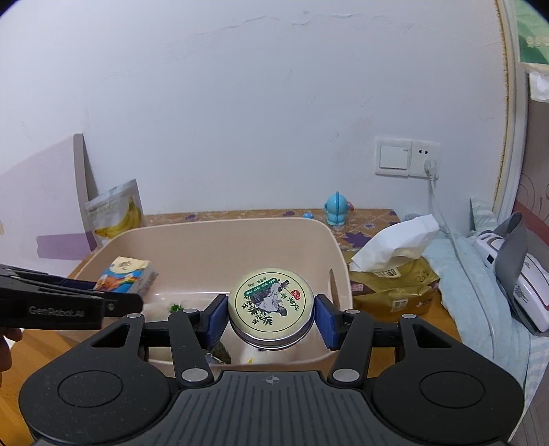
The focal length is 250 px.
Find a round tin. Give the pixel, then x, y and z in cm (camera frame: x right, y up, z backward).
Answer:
(270, 305), at (0.0, -3.3, -13.0)

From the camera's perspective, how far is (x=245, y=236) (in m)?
0.332

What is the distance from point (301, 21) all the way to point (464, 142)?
0.473 metres

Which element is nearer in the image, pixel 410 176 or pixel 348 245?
pixel 348 245

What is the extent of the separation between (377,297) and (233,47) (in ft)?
1.792

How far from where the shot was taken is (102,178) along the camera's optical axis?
2.059ft

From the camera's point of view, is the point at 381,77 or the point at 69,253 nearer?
the point at 381,77

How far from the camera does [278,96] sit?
48.6 cm

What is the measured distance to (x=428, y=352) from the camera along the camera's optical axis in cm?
6.0

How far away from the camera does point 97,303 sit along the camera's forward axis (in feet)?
0.392

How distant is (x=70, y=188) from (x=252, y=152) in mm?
547

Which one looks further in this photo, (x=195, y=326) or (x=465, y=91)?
(x=465, y=91)

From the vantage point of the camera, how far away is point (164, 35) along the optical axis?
0.415 metres

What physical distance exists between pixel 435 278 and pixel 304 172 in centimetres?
38.5

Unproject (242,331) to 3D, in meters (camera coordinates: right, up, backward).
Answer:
(-0.014, -0.045, -0.121)

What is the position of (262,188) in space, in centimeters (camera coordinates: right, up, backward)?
(-2.2, 12.4, -60.1)

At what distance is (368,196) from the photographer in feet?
1.900

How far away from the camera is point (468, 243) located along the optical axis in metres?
0.379
